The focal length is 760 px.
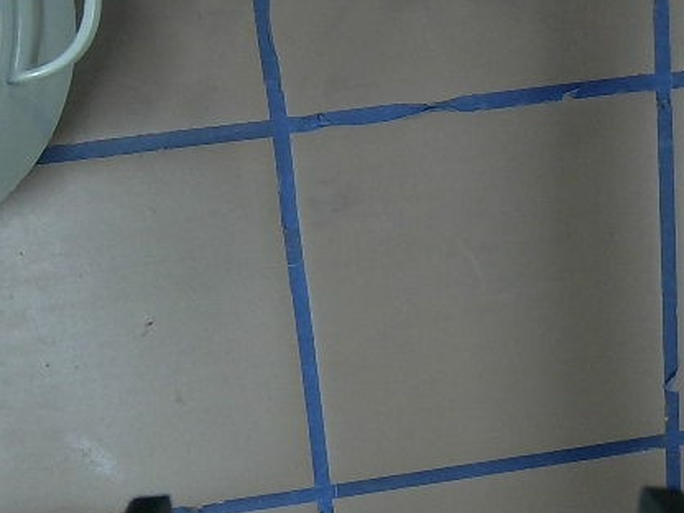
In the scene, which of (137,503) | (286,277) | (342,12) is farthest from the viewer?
(286,277)

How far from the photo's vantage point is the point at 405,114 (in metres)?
0.451

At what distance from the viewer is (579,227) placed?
47.6 cm

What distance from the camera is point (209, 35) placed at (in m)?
0.432

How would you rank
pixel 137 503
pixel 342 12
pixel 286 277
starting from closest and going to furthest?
pixel 137 503 → pixel 342 12 → pixel 286 277

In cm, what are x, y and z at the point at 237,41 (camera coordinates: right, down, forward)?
(-6.0, -12.4, 43.5)

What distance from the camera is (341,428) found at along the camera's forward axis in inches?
19.34

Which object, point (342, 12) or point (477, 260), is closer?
point (342, 12)

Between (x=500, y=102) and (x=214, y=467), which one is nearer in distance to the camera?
(x=500, y=102)

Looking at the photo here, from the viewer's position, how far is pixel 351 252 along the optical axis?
1.532 ft

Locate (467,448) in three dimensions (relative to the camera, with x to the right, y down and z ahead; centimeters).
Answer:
(8.2, 12.5, 50.1)

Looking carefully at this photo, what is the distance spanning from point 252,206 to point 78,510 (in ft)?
0.736

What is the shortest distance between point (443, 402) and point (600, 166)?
179 millimetres

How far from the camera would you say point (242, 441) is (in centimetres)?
48.7

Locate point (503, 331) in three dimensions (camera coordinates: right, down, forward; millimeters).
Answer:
(103, 48, 486)

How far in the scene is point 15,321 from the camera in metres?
0.459

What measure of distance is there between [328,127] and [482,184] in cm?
10.1

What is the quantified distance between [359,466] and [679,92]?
0.310 m

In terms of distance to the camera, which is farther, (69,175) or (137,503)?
(69,175)

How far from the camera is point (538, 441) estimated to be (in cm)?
50.5

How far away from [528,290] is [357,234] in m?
0.115

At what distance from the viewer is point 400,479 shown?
502 millimetres

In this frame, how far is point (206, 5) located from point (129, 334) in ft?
0.660
